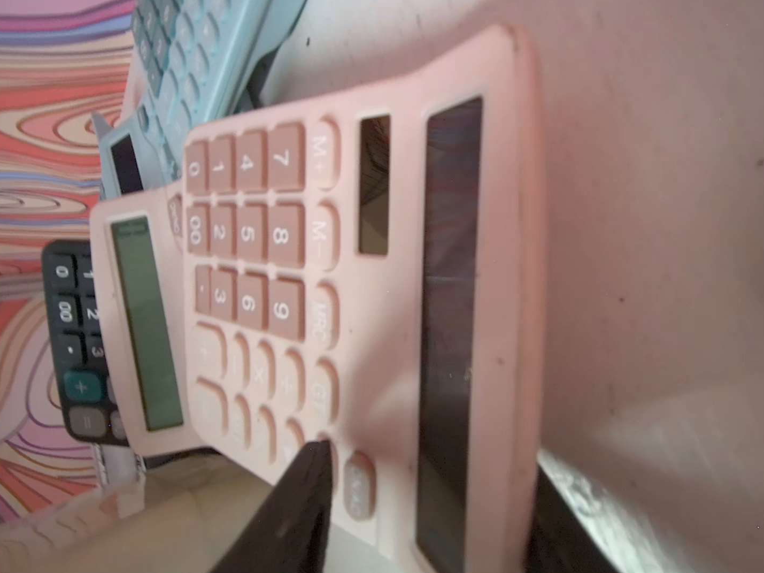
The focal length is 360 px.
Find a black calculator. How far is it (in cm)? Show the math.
Position in the image: (93, 423)
Opposite edges: (59, 240), (97, 443)
Apparent span = √((97 - 59)² + (443 - 240)²) = 207 px
Actual span ≈ 11.8 cm
Distance = focal length · actual span / apparent span = 360 · 11.8 / 207 = 20.5 cm
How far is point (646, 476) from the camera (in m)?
0.083
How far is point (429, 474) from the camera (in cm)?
7.4
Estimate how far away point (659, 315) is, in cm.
7.8
